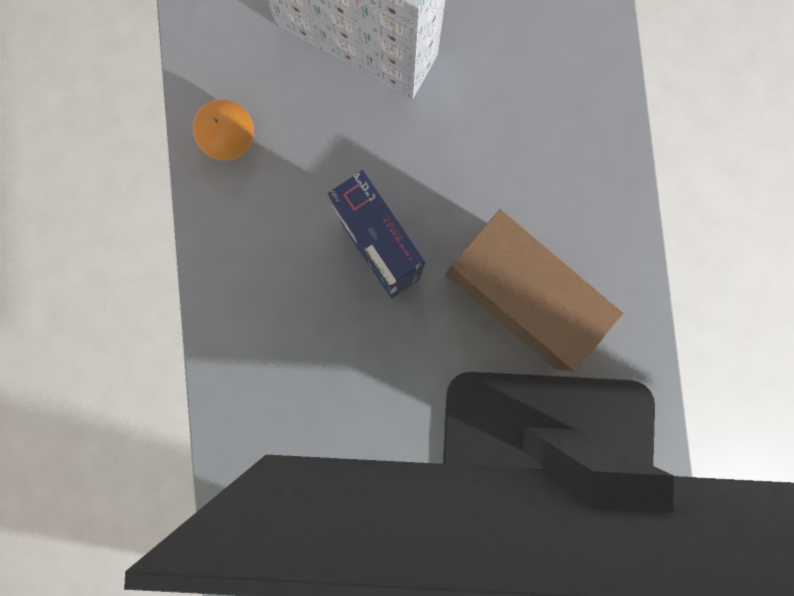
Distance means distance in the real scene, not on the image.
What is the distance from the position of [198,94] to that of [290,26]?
125mm

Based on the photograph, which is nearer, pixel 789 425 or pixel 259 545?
pixel 259 545

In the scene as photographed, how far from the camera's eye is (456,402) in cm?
76.6

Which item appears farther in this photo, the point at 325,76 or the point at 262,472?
the point at 325,76

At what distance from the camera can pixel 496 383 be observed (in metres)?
0.767

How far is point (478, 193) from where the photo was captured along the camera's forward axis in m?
0.791

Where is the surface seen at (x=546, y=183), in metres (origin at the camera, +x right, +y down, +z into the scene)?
(0.162, -0.124, 0.791)

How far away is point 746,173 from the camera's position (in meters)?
1.730

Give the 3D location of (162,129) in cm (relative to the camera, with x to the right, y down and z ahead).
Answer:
(-55.9, -40.1, 173.7)

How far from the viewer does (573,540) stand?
1.350ft

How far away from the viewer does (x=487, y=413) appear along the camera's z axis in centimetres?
76.5

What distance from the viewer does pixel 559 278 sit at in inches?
27.41

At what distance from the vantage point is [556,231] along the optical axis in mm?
788

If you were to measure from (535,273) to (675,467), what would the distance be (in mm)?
270

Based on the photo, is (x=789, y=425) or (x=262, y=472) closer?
(x=262, y=472)

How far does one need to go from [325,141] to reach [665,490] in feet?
1.634

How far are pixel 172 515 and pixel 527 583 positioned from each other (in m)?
1.511

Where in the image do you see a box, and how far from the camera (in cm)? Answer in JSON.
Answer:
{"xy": [377, 233], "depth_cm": 61.5}
